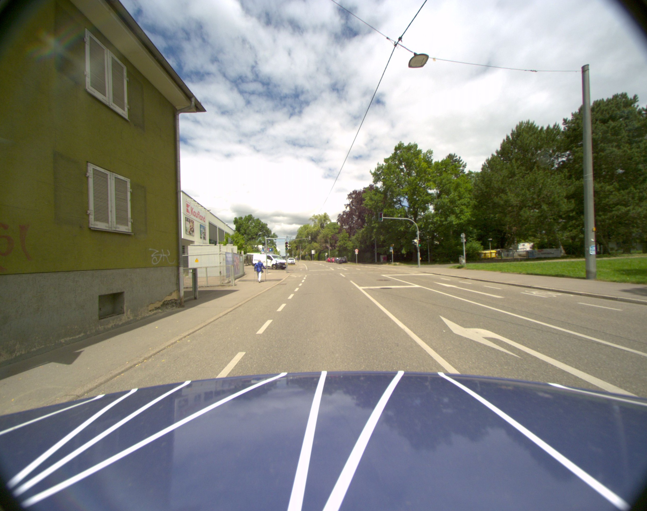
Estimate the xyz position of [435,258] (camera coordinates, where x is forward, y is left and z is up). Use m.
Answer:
(40.30, -19.72, -0.04)

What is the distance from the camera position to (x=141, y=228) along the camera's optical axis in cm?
589

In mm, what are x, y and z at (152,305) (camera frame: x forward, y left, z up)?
(6170, 4679, -1298)

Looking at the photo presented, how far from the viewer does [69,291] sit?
4182mm

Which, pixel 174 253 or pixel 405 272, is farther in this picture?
pixel 405 272

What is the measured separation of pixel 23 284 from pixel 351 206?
64674 millimetres

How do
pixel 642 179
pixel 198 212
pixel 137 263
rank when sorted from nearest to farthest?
pixel 137 263
pixel 642 179
pixel 198 212

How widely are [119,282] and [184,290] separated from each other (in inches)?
107

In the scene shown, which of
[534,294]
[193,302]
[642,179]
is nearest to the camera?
[193,302]

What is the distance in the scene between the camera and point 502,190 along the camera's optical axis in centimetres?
2605

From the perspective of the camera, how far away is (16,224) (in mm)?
3497

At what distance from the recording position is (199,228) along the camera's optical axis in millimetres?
39779

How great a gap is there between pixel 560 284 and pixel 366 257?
3671cm

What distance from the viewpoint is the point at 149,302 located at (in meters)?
6.08

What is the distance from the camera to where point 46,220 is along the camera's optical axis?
389 centimetres

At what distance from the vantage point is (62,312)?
13.4ft

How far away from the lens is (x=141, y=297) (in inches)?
229

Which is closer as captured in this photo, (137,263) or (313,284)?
(137,263)

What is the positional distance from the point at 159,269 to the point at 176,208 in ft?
6.58

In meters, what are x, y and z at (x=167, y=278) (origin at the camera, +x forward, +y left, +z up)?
(6.78, 4.69, -0.60)

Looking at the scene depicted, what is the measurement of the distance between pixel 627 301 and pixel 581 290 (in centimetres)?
211

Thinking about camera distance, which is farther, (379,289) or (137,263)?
(379,289)

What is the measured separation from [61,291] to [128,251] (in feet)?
5.23
